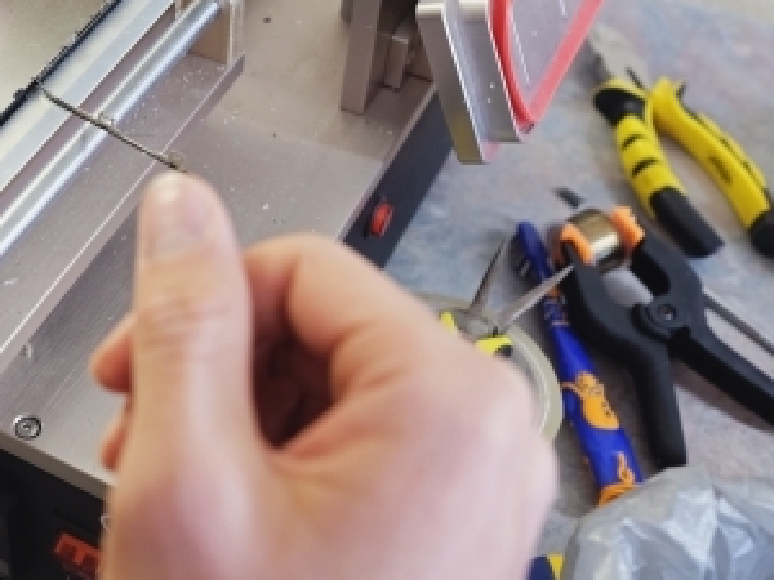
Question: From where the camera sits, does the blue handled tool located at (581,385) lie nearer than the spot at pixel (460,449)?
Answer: no

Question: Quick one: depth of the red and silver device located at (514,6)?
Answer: ~90.2 centimeters

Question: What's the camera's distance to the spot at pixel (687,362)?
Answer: ~94.5 centimeters

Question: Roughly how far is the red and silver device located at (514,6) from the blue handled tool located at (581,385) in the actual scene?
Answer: ~18.5 centimeters

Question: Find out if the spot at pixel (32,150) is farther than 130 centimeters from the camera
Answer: no

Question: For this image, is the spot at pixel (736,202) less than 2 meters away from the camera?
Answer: yes

